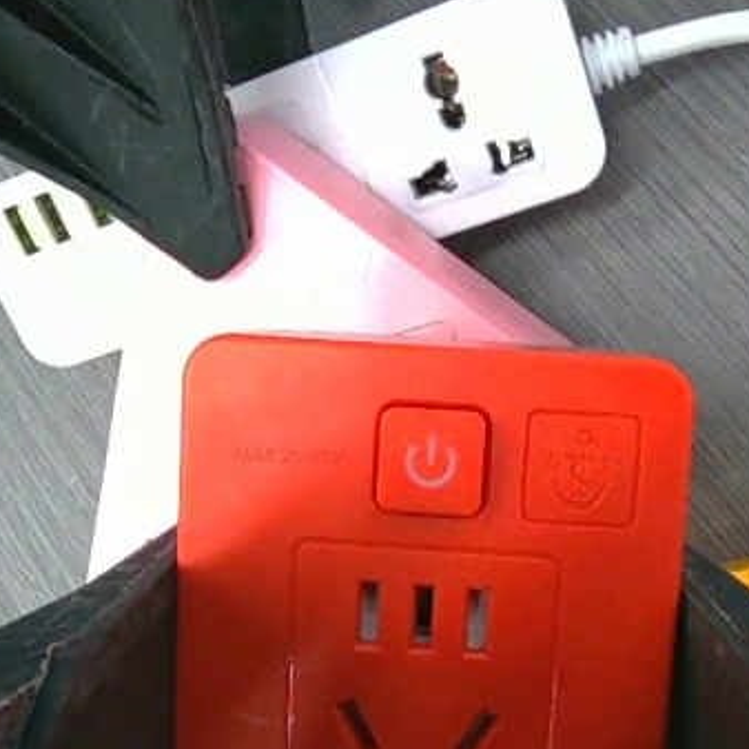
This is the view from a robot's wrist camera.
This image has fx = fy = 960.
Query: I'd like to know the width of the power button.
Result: approximately 0.5 inches
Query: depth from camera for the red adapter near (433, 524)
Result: approximately 4.3 inches
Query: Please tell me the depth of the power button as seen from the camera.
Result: approximately 4.3 inches
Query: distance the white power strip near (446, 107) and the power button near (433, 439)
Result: approximately 5.2 inches
